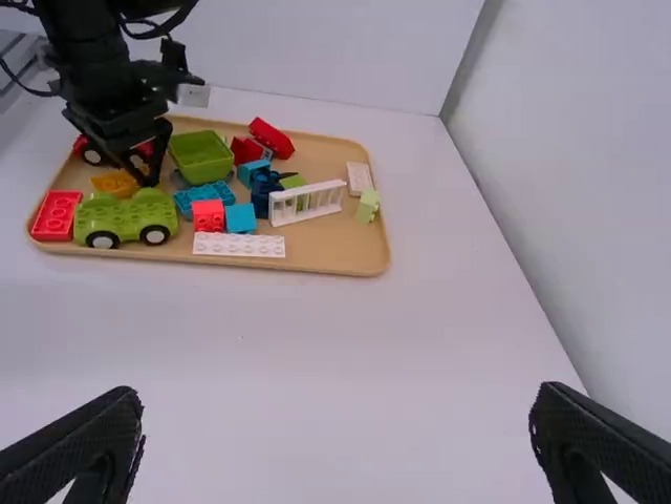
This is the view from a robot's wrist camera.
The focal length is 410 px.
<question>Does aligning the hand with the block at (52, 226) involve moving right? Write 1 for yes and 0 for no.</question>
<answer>0</answer>
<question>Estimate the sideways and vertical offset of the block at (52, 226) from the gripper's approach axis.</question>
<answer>left 28.2 cm, down 7.6 cm</answer>
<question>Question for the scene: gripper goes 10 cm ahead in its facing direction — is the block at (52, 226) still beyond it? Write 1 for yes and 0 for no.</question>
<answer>1</answer>
